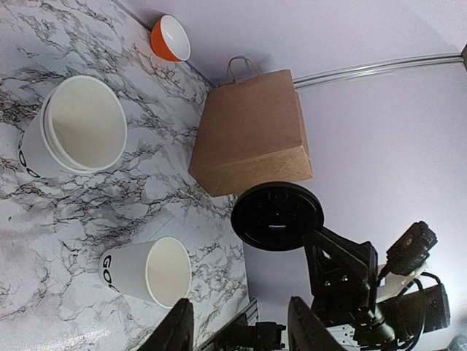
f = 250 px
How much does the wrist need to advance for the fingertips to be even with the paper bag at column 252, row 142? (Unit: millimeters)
The gripper's remaining advance to be level with the paper bag at column 252, row 142 is 441 millimeters.
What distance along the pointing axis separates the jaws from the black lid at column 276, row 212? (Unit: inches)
Measured along the approach axis, the fingertips are short of the black lid at column 276, row 212 by 5.6 inches.
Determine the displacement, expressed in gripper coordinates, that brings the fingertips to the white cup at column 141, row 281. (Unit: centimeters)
Measured from the fingertips in gripper coordinates, the white cup at column 141, row 281 lies 10.5 centimeters to the left, 11.0 centimeters down and 10.8 centimeters forward.
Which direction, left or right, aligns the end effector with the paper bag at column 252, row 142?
To line up with the paper bag at column 252, row 142, the gripper must shift right.
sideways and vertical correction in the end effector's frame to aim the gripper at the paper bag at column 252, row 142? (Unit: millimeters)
In the end effector's frame, pointing the fingers straight at the paper bag at column 252, row 142 calls for a shift of 28 millimeters to the right and 57 millimeters down.
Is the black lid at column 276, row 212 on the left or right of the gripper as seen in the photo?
To bring the tool in line with the black lid at column 276, row 212, nudge it right.
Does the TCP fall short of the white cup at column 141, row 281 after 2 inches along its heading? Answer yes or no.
Yes
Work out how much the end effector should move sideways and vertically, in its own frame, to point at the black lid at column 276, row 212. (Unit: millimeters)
In the gripper's own frame, pointing the fingers straight at the black lid at column 276, row 212 calls for a shift of 36 millimeters to the right and 41 millimeters down.
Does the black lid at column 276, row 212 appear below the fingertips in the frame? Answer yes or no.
No.
